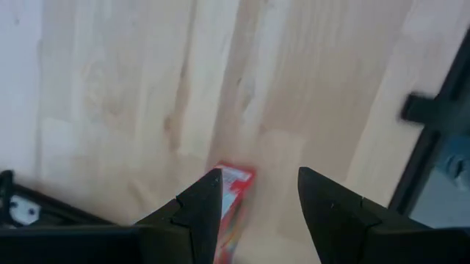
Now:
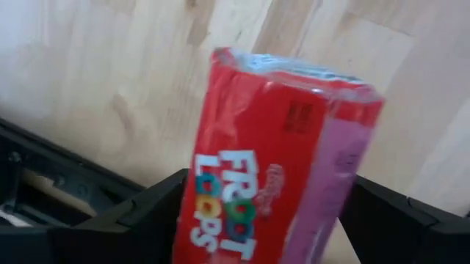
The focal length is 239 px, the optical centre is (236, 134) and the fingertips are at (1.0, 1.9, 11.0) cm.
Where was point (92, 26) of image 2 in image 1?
[110, 142]
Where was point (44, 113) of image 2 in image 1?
[87, 195]
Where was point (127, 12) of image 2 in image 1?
[130, 134]
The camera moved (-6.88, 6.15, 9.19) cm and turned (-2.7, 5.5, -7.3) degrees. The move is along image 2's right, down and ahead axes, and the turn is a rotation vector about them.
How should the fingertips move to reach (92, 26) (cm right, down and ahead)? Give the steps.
Match in image 1: (110, 142)
Lens distortion: small
Without the rotation = (110, 142) rotated by (2.7, -5.5, 7.3) degrees = (80, 112)
Disparity in y = 112 - 26 = 86 px
Pixels from centre = 112 - 134 = -22 px
Depth = (focal length * move down - pixels from centre * move ahead) / disparity = (239 * 6.15 - (-22) * 9.19) / 86 = (1469.85 - (-202.18)) / 86 = 1672.03 / 86 = 19.4 cm
Right of the camera: about -11.9 cm
Down from the camera: about -8.9 cm
From the fingertips = (right, down, depth) - fingertips = (-11.9, -8.9, 19.4) - (1.0, 1.9, 11.0) = (-12.9, -10.8, 8.4) cm
Between the fingers? no
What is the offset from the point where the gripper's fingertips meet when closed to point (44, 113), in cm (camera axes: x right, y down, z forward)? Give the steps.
Match in image 1: (87, 195)
Lens distortion: small
Without the rotation = (87, 195) rotated by (2.7, -5.5, 7.3) degrees = (48, 165)
Disparity in y = 165 - 113 = 52 px
Pixels from centre = 165 - 134 = 31 px
Depth = (focal length * move down - pixels from centre * move ahead) / disparity = (239 * 6.15 - 31 * 9.19) / 52 = (1469.85 - 284.89) / 52 = 1184.96 / 52 = 22.8 cm
Right of the camera: about -18.7 cm
Down from the camera: about -2.1 cm
From the fingertips = (right, down, depth) - fingertips = (-18.7, -2.1, 22.8) - (1.0, 1.9, 11.0) = (-19.7, -4.0, 11.8) cm
Between the fingers? no
